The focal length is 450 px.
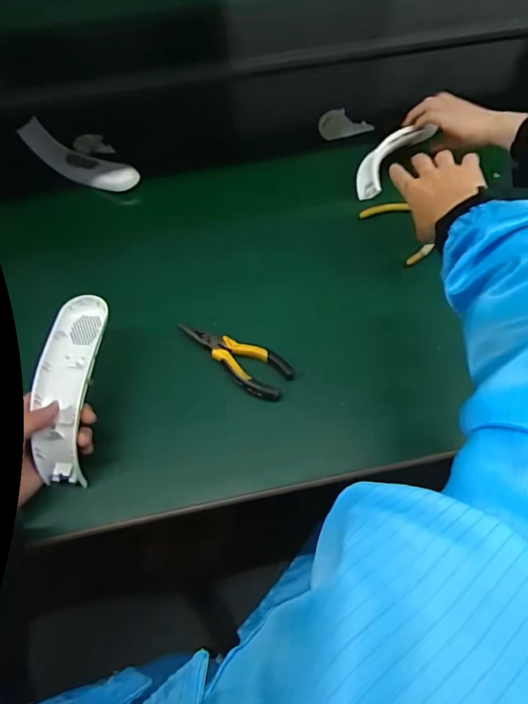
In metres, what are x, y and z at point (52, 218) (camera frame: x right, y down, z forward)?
(-0.329, -0.208, 0.705)

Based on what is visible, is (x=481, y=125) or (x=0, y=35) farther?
(x=0, y=35)

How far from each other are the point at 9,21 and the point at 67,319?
0.983 m

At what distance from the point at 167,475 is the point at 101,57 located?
1.058 metres

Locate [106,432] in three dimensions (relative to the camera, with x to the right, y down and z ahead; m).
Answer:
(-0.172, 0.089, 0.498)

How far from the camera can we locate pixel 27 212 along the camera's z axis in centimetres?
71.0

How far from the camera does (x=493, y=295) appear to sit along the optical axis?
32.7 centimetres

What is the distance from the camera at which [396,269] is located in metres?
0.602

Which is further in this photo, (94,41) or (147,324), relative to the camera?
(94,41)

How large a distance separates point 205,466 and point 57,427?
15.2 cm

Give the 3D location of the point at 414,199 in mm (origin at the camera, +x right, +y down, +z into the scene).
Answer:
(168, -171, 506)

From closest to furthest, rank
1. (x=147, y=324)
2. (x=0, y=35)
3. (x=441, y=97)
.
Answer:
(x=147, y=324) < (x=441, y=97) < (x=0, y=35)

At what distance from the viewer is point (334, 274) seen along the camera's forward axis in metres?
0.615

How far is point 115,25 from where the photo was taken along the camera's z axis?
106.7cm

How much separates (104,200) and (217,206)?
0.610 ft

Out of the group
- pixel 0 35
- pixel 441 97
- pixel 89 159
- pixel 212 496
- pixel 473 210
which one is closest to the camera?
pixel 473 210

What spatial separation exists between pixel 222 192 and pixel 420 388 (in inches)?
17.16

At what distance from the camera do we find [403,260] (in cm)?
60.3

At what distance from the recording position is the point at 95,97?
2.927 ft

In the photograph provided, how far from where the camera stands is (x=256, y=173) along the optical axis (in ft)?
2.443

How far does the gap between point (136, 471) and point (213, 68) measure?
2.661ft

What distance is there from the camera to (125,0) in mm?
1086

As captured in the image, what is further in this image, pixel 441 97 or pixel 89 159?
pixel 89 159
